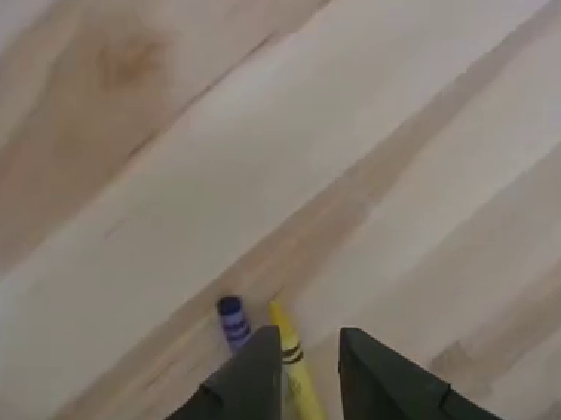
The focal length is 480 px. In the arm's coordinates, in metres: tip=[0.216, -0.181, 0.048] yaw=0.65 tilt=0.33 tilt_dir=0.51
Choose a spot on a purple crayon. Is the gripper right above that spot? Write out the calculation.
Purple crayon: at (236, 322)
Where the gripper would land: (247, 263)
Offset right in the image ≈ -0.006 m
Offset up in the image ≈ -0.017 m
Image right, in the arm's axes = (cos(yaw), sin(yaw)) = (cos(0.65), sin(0.65)) = (0.796, 0.605)
Image up, in the arm's axes = (-sin(yaw), cos(yaw)) = (-0.605, 0.796)
Move = offset right · image right + offset up · image up = -0.006 · (0.796, 0.605) + (-0.017) · (-0.605, 0.796) = (0.006, -0.017) m
Goal = tip + move = (0.216, -0.181) + (0.006, -0.017) = (0.222, -0.198) m
Length of the move = √(0.006² + (-0.017)²) = 0.018 m
Lined up (within 0.02 m)? 0.018 < 0.02, so yes
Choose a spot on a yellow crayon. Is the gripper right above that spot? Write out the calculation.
Yellow crayon: at (302, 394)
Where the gripper would land: (247, 263)
Offset right in the image ≈ 0.018 m
Offset up in the image ≈ -0.053 m
Image right, in the arm's axes = (cos(yaw), sin(yaw)) = (cos(0.65), sin(0.65)) = (0.796, 0.605)
Image up, in the arm's axes = (-sin(yaw), cos(yaw)) = (-0.605, 0.796)
Move = offset right · image right + offset up · image up = 0.018 · (0.796, 0.605) + (-0.053) · (-0.605, 0.796) = (0.046, -0.031) m
Goal = tip + move = (0.216, -0.181) + (0.046, -0.031) = (0.262, -0.212) m
Length of the move = √(0.046² + (-0.031)²) = 0.055 m
Lined up (within 0.02 m)? 0.055 ≥ 0.02, so no
